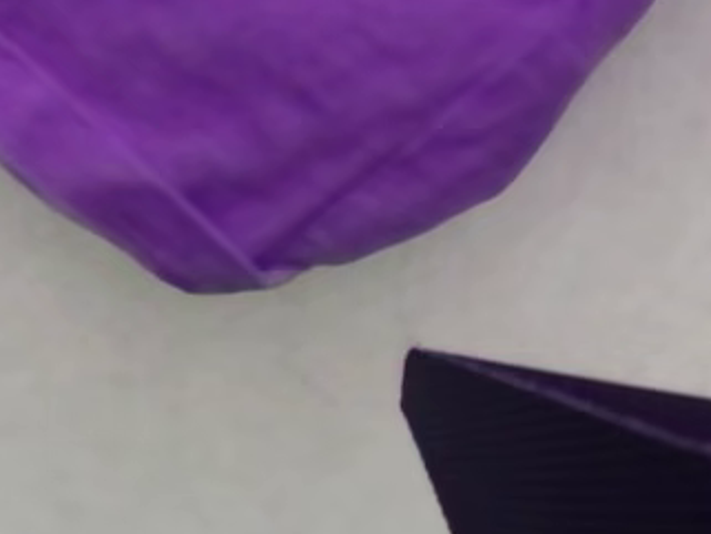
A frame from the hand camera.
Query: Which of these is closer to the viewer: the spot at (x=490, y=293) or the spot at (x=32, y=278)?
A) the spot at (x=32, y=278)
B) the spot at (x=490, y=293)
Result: A
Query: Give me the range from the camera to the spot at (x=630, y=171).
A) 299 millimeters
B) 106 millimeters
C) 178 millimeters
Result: C
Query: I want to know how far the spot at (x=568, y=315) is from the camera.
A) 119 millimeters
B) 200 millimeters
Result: B
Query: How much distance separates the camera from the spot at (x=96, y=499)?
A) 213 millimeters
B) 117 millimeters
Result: A
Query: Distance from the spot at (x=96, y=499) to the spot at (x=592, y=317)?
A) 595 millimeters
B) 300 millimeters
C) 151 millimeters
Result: C
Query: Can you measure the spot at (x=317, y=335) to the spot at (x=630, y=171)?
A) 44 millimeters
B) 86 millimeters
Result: B
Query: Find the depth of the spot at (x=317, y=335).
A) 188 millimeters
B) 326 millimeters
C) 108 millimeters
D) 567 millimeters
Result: A
